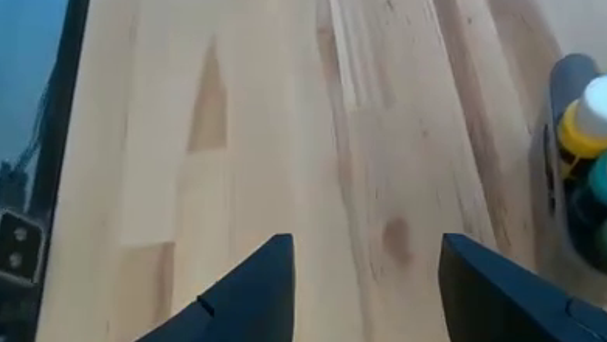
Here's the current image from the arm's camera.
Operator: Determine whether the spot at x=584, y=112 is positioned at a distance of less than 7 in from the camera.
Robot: No.
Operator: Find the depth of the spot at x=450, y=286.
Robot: 3.7 in.
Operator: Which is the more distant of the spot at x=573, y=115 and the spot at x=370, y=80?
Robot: The spot at x=370, y=80.
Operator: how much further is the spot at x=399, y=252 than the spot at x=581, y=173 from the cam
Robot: 2.1 in.
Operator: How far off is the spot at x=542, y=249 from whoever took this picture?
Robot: 12.6 in.
